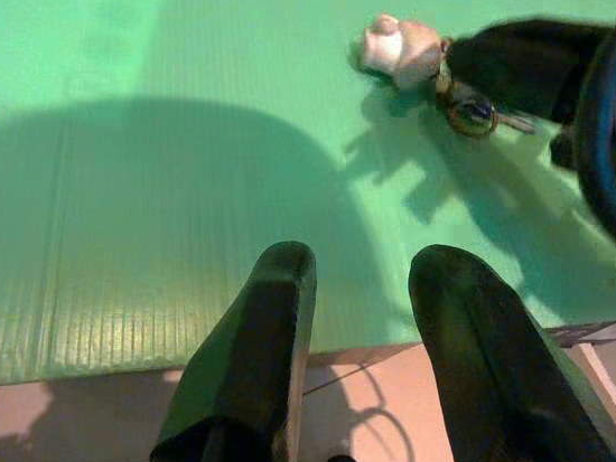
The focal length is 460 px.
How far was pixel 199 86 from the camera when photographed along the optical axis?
0.193m

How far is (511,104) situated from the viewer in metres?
0.173

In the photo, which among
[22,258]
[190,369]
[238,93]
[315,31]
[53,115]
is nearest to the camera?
[190,369]

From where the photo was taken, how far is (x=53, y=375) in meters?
0.131

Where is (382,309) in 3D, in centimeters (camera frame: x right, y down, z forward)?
(2.8, 2.9, 16.8)

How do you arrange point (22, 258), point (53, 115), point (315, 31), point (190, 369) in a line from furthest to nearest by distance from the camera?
1. point (315, 31)
2. point (53, 115)
3. point (22, 258)
4. point (190, 369)

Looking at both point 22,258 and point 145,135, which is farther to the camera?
point 145,135

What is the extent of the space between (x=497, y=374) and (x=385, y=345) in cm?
10.4

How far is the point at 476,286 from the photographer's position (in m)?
0.075

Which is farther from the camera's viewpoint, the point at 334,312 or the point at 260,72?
the point at 260,72

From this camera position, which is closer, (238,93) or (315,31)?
(238,93)

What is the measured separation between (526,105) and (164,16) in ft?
0.523

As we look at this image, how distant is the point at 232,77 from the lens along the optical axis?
200mm

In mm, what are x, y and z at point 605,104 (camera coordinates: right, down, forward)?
(59, -25, 86)

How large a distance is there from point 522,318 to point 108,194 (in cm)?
13.9

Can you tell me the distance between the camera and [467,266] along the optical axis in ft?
0.273

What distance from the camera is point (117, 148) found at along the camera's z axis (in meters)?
0.169

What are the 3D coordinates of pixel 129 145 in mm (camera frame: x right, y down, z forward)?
(-65, -31, 170)

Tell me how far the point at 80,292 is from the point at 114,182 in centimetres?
4.1

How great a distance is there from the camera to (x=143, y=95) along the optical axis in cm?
18.2

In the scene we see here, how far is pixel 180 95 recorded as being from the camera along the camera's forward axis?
0.188 meters

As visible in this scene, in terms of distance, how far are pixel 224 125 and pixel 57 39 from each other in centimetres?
7.3

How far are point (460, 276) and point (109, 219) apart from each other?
121 millimetres
